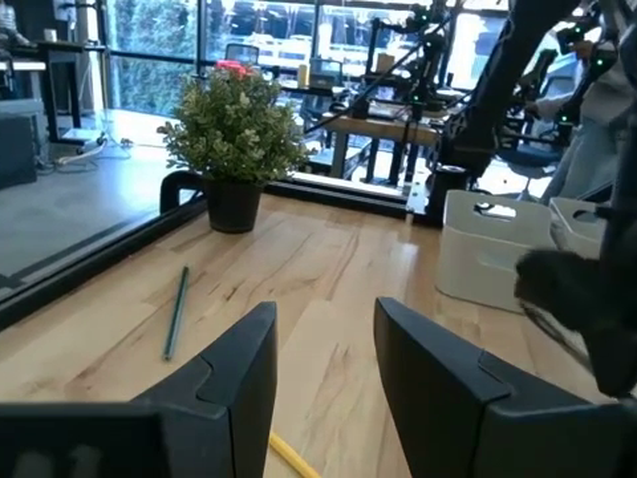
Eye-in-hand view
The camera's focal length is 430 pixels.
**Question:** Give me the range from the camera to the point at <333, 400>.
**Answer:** Approx. 333 millimetres

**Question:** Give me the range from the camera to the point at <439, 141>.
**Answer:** Approx. 721 millimetres

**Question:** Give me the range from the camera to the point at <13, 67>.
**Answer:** Approx. 3276 millimetres

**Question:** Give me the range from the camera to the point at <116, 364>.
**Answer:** Approx. 332 millimetres

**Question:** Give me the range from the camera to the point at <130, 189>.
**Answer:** Approx. 3596 millimetres

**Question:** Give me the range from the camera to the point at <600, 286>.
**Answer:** Approx. 291 millimetres

